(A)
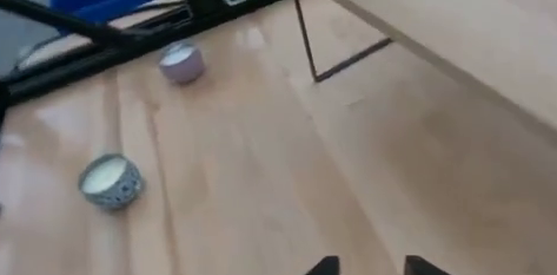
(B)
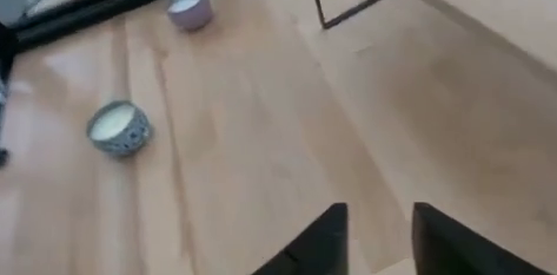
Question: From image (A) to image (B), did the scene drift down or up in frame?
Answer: up

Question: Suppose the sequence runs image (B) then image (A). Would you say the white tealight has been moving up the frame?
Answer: no

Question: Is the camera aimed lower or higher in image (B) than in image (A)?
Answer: lower

